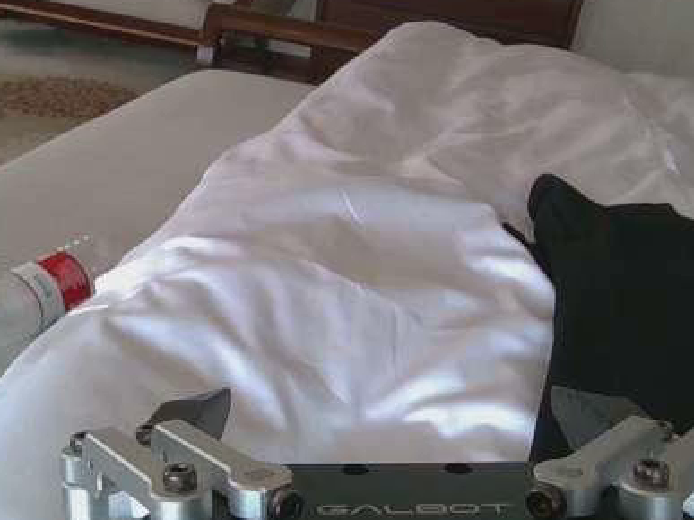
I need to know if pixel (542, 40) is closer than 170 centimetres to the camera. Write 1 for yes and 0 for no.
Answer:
0
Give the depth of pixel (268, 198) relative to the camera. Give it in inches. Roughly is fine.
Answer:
Maybe 21 inches.
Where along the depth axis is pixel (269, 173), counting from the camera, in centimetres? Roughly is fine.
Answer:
61 centimetres.
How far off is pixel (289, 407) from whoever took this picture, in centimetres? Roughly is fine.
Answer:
Somewhere near 38 centimetres.
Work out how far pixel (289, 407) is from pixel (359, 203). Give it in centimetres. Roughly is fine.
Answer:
About 20 centimetres apart.
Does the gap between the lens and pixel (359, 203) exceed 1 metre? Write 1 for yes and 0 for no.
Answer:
0
